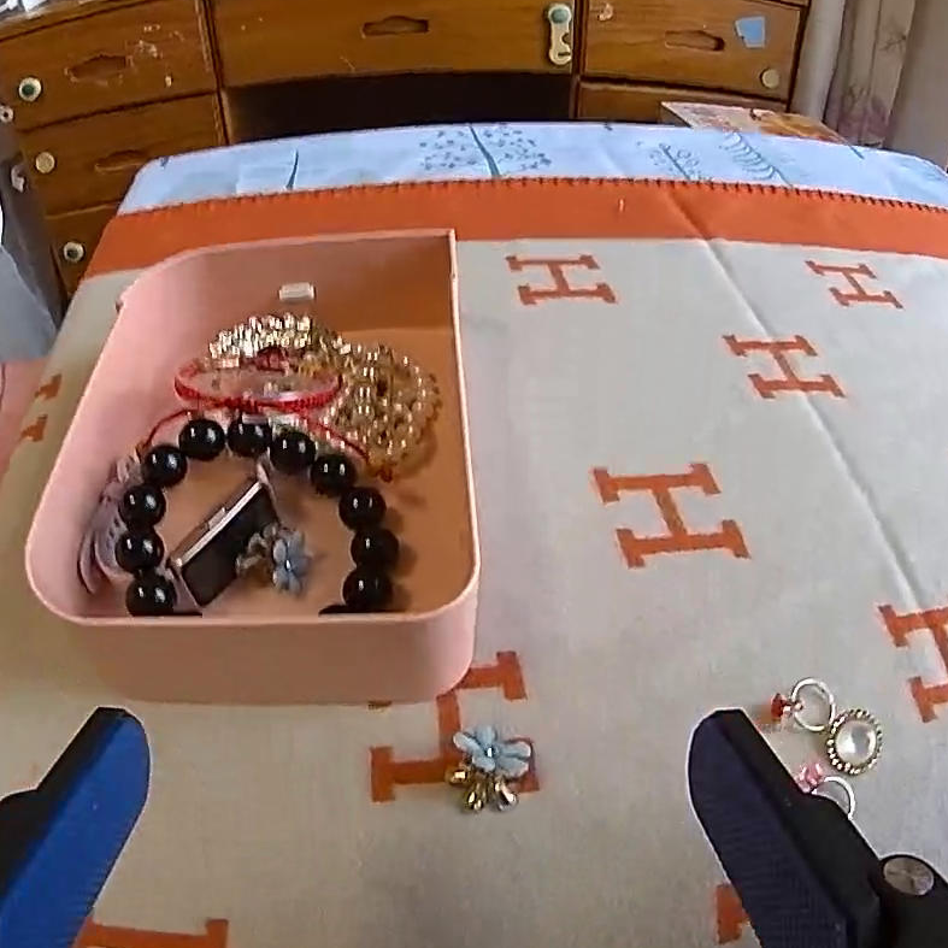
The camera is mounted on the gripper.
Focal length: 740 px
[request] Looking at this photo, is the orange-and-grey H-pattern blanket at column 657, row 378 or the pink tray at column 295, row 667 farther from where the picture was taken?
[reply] the orange-and-grey H-pattern blanket
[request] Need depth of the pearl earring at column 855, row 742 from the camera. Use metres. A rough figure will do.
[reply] 0.19 m
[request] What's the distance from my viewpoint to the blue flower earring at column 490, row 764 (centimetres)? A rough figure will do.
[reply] 19 cm
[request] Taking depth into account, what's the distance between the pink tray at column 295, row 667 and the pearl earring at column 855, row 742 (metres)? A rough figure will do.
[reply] 0.17 m
